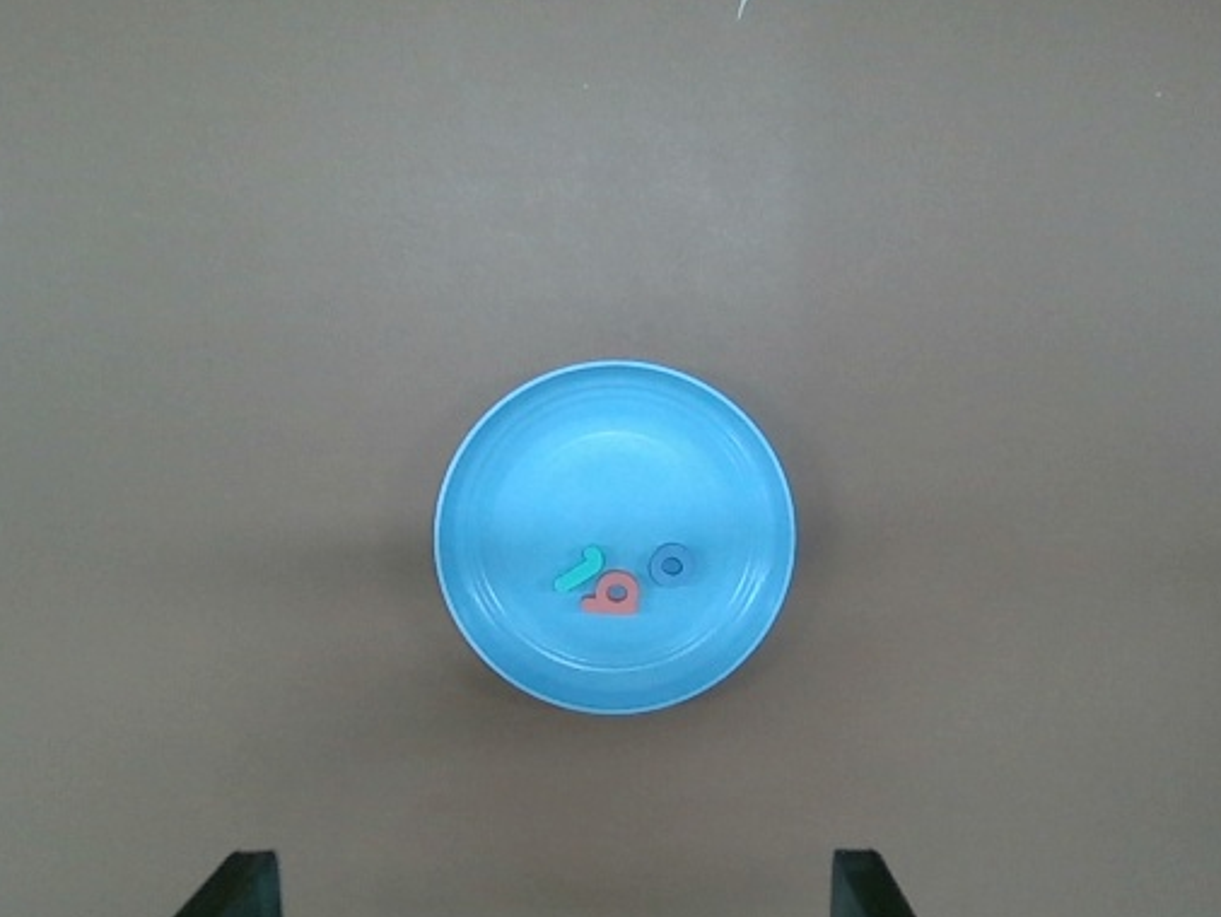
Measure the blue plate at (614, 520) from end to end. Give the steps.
True span ≈ 19.7 cm
Opposite edges: (435, 538), (795, 538)
Apparent span = 795 - 435 = 360 px
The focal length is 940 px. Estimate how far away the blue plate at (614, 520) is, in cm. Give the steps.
Depth = focal length × true span / apparent span = 940 × 19.7 / 360 = 51.4 cm
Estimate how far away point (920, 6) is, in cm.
49.0
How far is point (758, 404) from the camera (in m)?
0.524
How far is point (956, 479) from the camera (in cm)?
53.6
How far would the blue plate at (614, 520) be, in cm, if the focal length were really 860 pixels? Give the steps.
Depth = focal length × true span / apparent span = 860 × 19.7 / 360 = 47.1 cm
